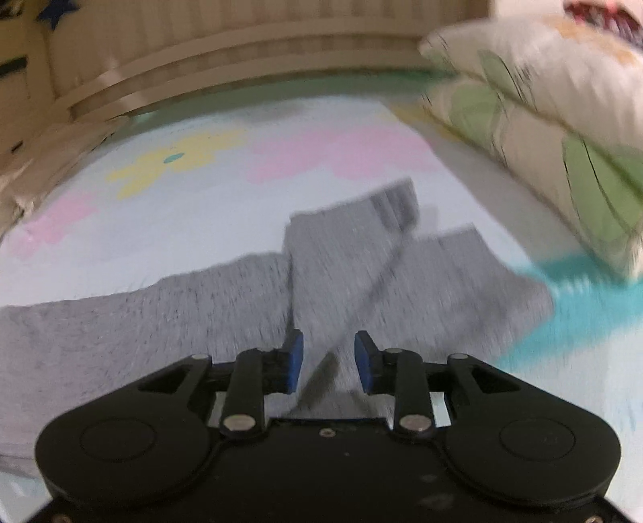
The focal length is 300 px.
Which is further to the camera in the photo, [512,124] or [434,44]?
[434,44]

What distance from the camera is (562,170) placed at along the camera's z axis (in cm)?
27.1

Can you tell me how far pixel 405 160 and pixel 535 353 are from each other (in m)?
0.354

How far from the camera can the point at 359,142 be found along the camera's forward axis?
0.518 metres

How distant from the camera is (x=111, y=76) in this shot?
2.730 ft

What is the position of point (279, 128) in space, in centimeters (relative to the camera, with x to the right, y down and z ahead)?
(-10.8, -31.2, 61.9)

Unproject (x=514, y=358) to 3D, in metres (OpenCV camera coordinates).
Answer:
(0.141, 0.069, 0.189)

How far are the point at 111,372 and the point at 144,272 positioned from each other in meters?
0.146

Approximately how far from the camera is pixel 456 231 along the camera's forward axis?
29.7 cm

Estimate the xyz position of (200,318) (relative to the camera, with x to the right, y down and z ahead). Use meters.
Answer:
(-0.106, 0.042, 0.233)

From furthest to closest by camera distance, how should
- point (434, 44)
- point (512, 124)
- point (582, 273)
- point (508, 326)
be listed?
point (434, 44) > point (512, 124) > point (582, 273) > point (508, 326)

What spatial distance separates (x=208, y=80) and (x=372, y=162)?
956 mm

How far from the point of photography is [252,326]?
22.5 cm

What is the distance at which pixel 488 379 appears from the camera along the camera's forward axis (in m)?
0.075

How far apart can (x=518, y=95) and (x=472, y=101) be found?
0.128 m

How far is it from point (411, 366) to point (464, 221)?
0.921ft

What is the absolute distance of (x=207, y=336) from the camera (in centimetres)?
21.9

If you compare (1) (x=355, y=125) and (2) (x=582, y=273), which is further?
(1) (x=355, y=125)

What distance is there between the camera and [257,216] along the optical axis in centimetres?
36.3

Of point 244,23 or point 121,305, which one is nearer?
point 121,305

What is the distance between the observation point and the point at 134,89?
3.039 feet

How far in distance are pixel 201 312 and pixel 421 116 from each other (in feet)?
2.107

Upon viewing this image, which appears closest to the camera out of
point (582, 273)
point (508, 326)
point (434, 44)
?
point (508, 326)
